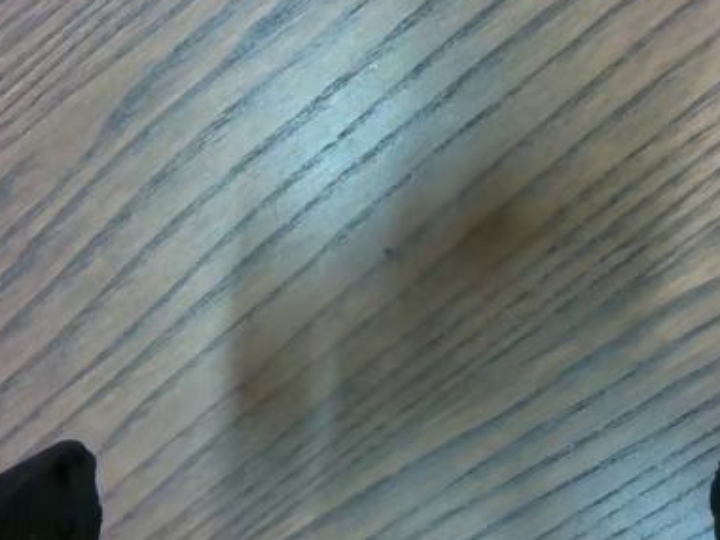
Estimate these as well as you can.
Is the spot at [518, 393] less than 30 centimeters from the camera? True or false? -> true
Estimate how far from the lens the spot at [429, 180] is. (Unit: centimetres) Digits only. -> 15.0
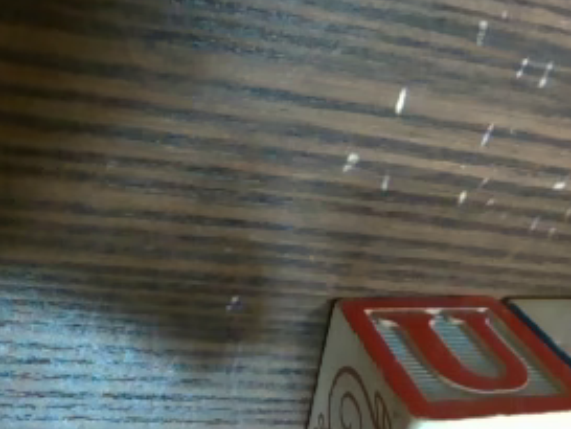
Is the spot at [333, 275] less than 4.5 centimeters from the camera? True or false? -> false
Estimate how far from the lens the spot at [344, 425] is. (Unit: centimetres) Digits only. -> 10.3
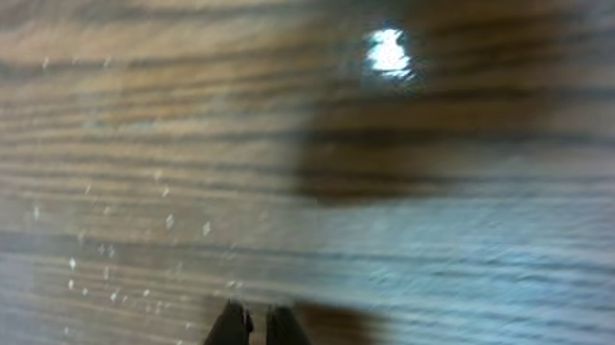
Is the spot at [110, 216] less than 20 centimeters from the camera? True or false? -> true
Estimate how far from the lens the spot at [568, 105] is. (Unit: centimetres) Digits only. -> 9.2
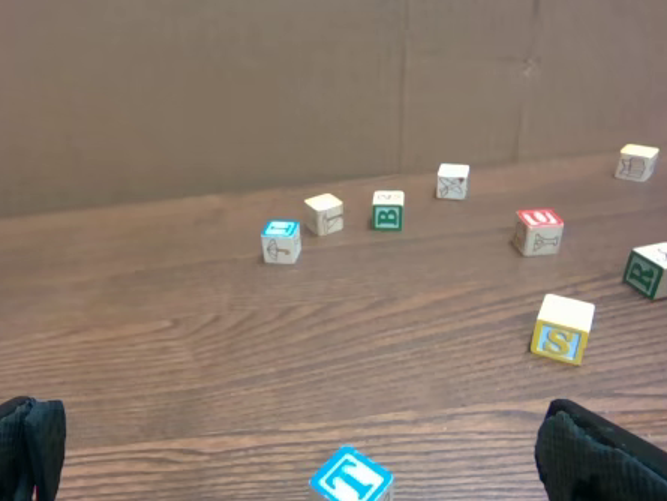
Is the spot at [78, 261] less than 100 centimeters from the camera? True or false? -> true
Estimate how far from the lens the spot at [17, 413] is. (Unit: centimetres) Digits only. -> 7.9
